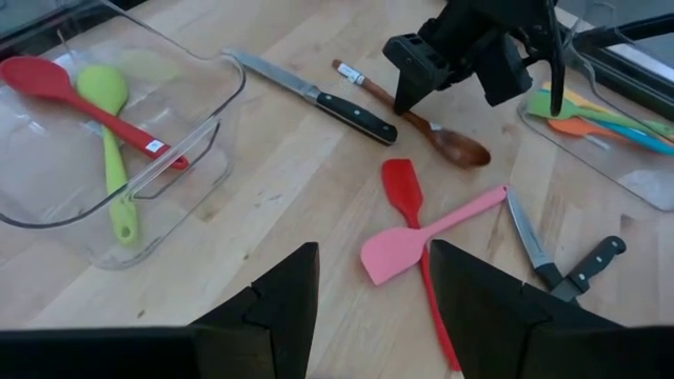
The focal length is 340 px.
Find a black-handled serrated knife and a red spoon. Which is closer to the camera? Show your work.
Black-handled serrated knife: at (340, 108), depth ≈ 37.3 cm
Red spoon: at (32, 74), depth ≈ 30.7 cm
Depths: 30.7 < 37.3
Closer to the camera: red spoon
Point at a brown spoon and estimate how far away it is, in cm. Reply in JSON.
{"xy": [461, 151], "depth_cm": 38.6}
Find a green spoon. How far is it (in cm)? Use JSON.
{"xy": [101, 83], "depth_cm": 32.2}
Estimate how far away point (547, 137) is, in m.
0.446
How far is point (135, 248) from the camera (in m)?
0.268
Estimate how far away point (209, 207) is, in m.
0.299
